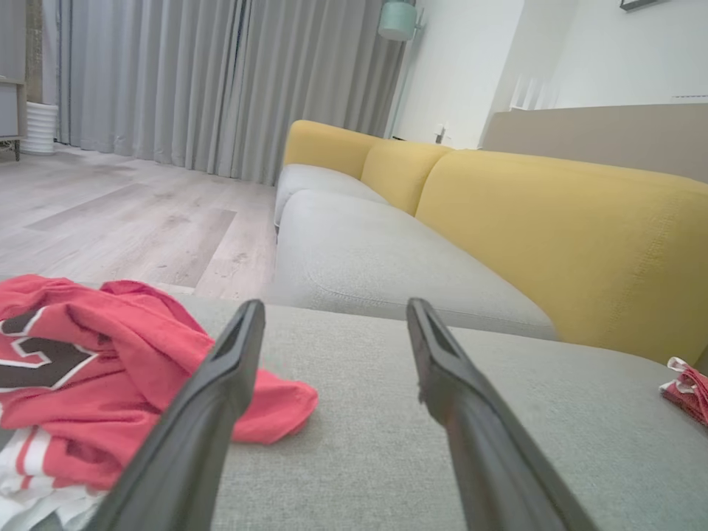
Compute the depth of point (695, 68) in camera coordinates. Answer in centimetres. A rough figure will do. Write numbers in words.
Answer: One hundred twenty-one centimetres.
Between point (504, 419) and point (695, 68), what's the distance in centimetres? A rough figure will do. Write numbers in words.
Answer: One hundred seventy-three centimetres.
what's the real distance point (476, 253) to point (231, 109)
Answer in centimetres. A rough figure will do. Write numbers in words.
Answer: Two hundred ninety-five centimetres.
Where along the depth axis is point (498, 66), counting from the camera in centimetres? A rough figure will do. Write numbers in words.
Answer: One hundred eighty-four centimetres.
How far does point (121, 222) lie from the point of view of this shot in centimetres? A rough figure will do. Write numbers in words.
Answer: One hundred sixty-one centimetres.
